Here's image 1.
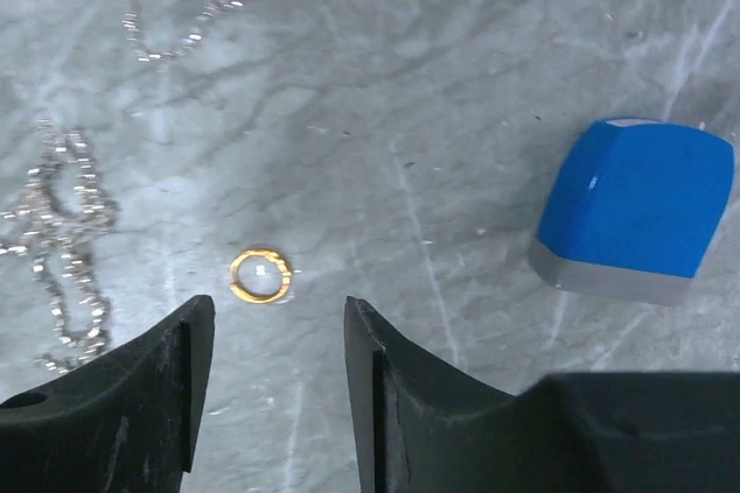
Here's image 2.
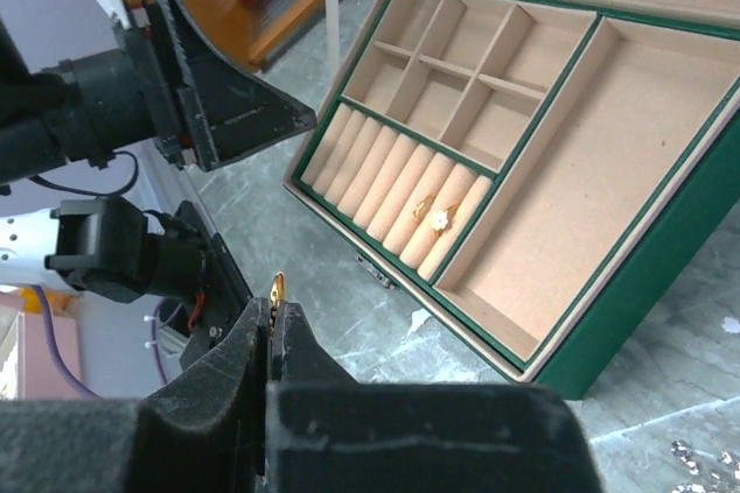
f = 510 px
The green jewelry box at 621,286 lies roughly 6.0 inches from the fingertips.
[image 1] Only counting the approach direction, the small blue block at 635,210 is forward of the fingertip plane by 0.8 inches.
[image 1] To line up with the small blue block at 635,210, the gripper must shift right.
